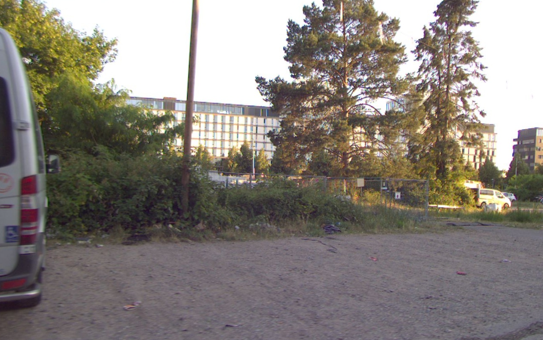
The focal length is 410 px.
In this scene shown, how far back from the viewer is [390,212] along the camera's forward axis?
606 inches

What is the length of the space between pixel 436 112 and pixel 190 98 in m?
32.3

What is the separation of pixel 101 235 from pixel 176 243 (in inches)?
64.2

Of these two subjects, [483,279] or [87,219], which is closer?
[483,279]

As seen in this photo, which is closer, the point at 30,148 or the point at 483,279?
the point at 30,148

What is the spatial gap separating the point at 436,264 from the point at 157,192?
6.49m

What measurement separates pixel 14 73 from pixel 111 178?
6577 mm

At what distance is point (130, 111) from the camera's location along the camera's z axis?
54.4ft

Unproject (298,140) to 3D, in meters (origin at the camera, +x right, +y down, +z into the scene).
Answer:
(1.98, -2.04, 30.47)

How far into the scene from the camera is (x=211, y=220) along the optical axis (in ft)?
33.6

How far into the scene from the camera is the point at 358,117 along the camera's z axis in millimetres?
28918

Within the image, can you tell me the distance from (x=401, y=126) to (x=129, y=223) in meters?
26.0

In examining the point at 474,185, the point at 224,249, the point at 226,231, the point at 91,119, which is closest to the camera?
the point at 224,249

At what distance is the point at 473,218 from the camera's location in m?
19.3

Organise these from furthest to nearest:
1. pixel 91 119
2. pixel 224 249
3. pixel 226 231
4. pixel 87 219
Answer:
pixel 91 119 → pixel 226 231 → pixel 87 219 → pixel 224 249

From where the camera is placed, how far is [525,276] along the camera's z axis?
7.18 m

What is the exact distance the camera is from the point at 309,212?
13.3 m

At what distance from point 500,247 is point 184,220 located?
26.3 feet

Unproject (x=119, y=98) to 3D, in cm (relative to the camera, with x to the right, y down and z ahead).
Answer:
(-667, -298, 1818)

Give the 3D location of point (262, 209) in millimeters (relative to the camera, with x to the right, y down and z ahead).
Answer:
(-277, 1125, 12005)

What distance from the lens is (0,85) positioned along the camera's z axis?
3.41 meters

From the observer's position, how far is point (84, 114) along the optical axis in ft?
54.5

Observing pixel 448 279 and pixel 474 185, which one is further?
pixel 474 185
